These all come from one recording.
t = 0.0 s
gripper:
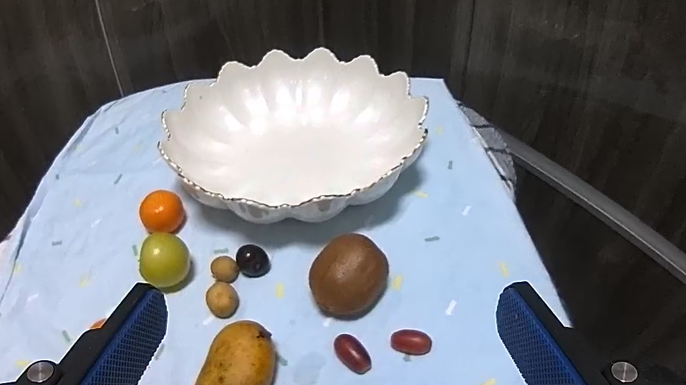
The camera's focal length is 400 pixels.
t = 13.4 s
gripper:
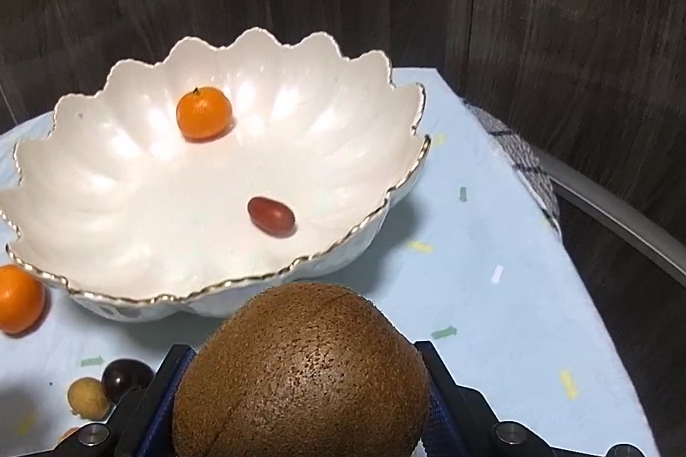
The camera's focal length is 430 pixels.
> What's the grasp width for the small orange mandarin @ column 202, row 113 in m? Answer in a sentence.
A grasp on the small orange mandarin @ column 202, row 113 requires a jaw opening of about 0.047 metres.
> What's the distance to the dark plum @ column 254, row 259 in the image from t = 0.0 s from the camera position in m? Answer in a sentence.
The photo places the dark plum @ column 254, row 259 in the image from t = 0.0 s at a depth of 0.322 metres.
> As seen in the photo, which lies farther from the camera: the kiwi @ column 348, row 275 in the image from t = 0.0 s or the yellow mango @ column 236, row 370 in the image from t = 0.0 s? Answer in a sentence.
For the kiwi @ column 348, row 275 in the image from t = 0.0 s versus the yellow mango @ column 236, row 370 in the image from t = 0.0 s, the deeper object is the kiwi.
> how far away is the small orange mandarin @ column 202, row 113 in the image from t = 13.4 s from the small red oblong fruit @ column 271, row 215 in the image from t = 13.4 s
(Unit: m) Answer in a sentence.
The 3D distance between the small red oblong fruit @ column 271, row 215 in the image from t = 13.4 s and the small orange mandarin @ column 202, row 113 in the image from t = 13.4 s comes to 0.127 metres.
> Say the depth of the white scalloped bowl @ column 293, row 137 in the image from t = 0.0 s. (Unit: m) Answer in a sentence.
The distance between the lens and the white scalloped bowl @ column 293, row 137 in the image from t = 0.0 s is 0.476 metres.
